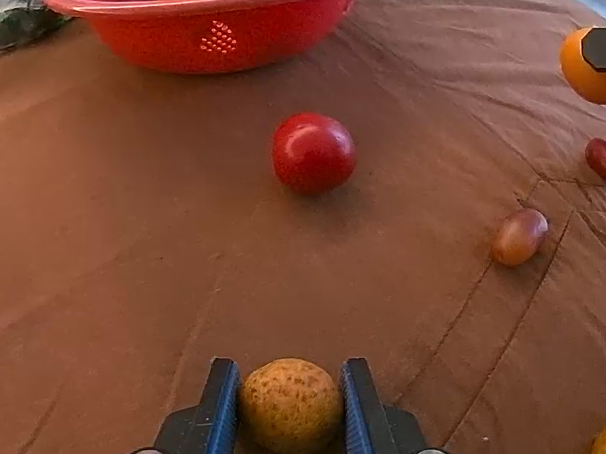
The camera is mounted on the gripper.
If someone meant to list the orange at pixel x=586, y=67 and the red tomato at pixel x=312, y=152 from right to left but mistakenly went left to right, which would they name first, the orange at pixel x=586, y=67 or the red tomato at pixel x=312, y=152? The red tomato
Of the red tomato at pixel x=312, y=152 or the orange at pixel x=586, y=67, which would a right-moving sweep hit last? The orange
